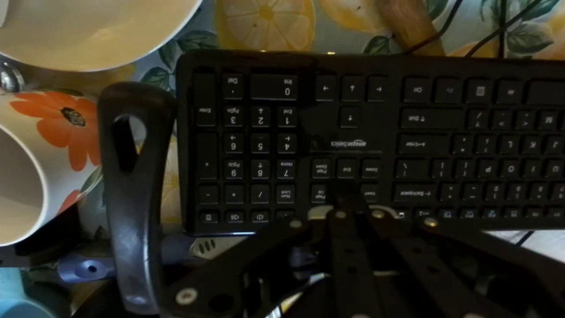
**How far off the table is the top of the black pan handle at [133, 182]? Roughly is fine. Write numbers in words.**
eleven centimetres

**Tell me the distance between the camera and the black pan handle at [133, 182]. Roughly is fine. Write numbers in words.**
sixteen centimetres

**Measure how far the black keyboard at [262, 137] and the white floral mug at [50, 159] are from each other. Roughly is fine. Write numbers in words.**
thirteen centimetres

